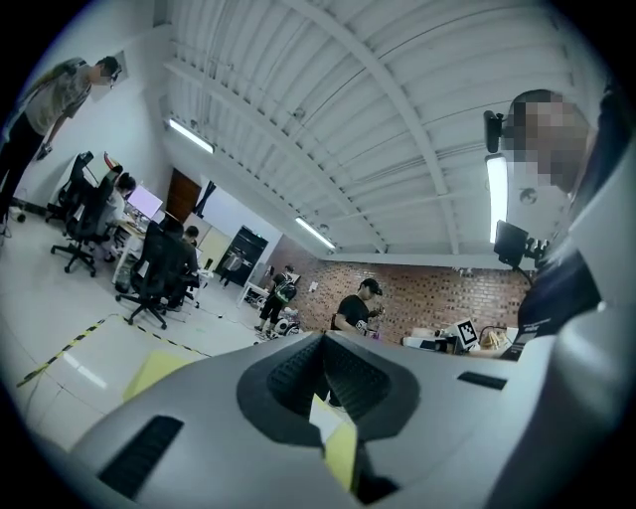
Subtracting the depth of point (412, 197) from that of point (307, 203) gives 1.32 metres.
Along the camera's viewing axis, point (359, 118) is 1.28 metres out.
Straight-line distance, point (200, 297) to point (250, 150): 3.19 metres.
